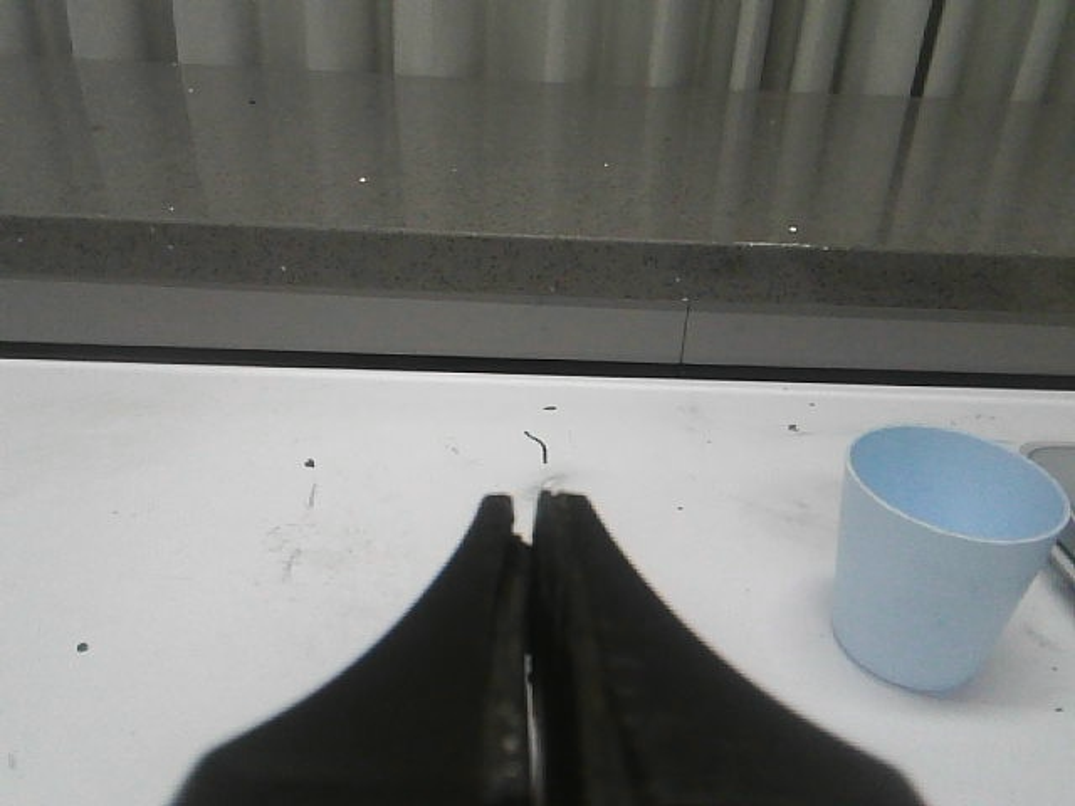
how long is the cup actually, not in the image
A: 5.3 cm
B: 40.2 cm
C: 20.4 cm
D: 10.3 cm
D
I'd like the distance from the camera to the cup.
A: 62.2 cm
B: 28.7 cm
C: 291.8 cm
D: 134.7 cm
B
